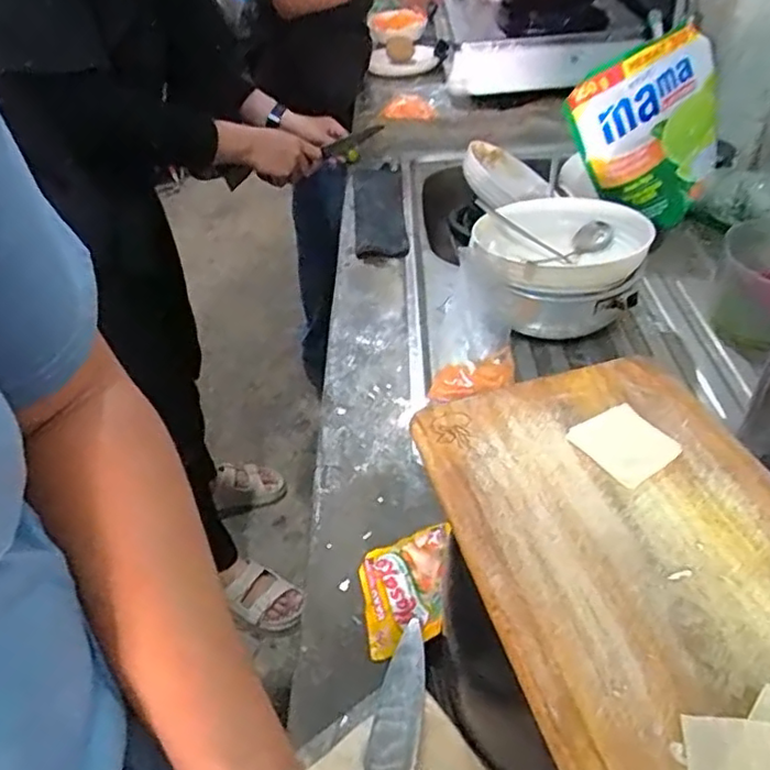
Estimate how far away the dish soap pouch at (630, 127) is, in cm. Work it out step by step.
Edge pixels: (669, 30), (668, 230)
Physical span ~ 26.7 cm
Apparent span = sqrt((669 - 668)**2 + (230 - 30)**2) = 200 px
Focal length ~ 650 px
Depth = focal length * physical span / apparent span = 650 * 26.7 / 200 = 86.8 cm
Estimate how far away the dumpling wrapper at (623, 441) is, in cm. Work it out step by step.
Edge pixels: (565, 436), (681, 453)
Physical span ~ 7.0 cm
Apparent span = sqrt((681 - 565)**2 + (453 - 436)**2) = 117 px
Depth = focal length * physical span / apparent span = 650 * 7.0 / 117 = 38.9 cm
